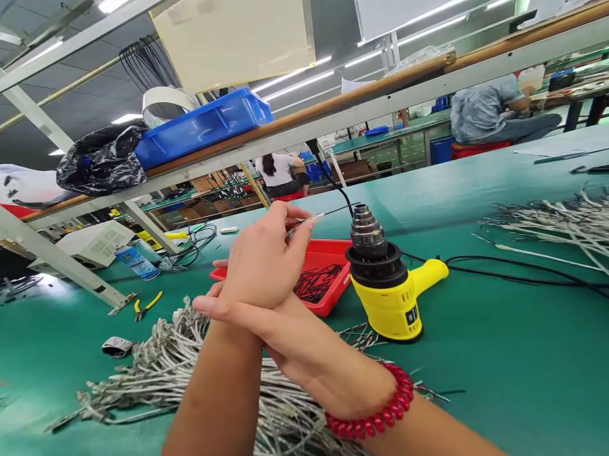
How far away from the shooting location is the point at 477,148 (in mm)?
2484

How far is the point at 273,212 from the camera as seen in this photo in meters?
0.18

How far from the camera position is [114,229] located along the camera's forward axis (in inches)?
50.51

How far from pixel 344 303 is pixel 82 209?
2.160 feet

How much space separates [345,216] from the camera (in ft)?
5.33

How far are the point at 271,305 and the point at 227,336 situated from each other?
0.04m

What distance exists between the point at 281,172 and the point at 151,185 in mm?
2399

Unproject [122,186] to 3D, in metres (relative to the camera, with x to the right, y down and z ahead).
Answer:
(-0.297, -0.091, 0.316)

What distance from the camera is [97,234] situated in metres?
1.16

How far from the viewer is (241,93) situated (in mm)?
309

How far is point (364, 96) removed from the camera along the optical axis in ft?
1.06

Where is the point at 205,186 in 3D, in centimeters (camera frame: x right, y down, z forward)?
(-165.2, -93.2, 345.1)

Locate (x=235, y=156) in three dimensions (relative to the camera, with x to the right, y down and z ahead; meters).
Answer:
(-0.123, -0.168, 0.374)

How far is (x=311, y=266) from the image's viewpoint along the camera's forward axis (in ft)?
1.98

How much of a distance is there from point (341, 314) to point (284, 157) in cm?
269.1

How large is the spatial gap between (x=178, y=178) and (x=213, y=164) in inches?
3.37

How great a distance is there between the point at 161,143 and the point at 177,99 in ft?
0.30

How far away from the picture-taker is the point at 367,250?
26.8 centimetres
